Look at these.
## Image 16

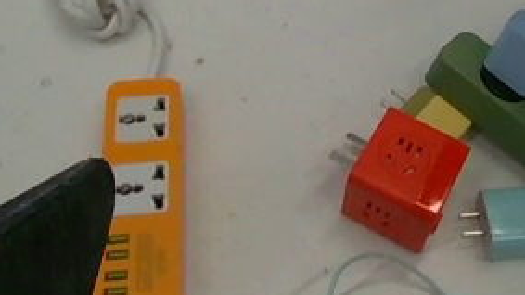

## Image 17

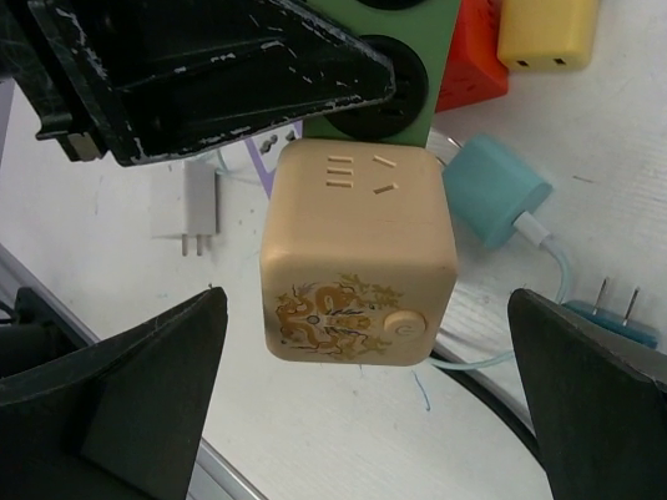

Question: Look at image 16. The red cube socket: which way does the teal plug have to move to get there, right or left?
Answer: left

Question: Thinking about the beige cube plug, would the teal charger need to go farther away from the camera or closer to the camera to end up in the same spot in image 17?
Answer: closer

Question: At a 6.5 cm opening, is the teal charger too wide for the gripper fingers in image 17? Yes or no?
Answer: no

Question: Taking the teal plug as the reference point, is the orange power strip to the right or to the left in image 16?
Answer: left

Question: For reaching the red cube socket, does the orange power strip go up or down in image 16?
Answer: up

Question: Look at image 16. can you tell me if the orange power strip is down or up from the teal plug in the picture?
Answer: down

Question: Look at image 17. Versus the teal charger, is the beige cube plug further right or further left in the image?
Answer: left

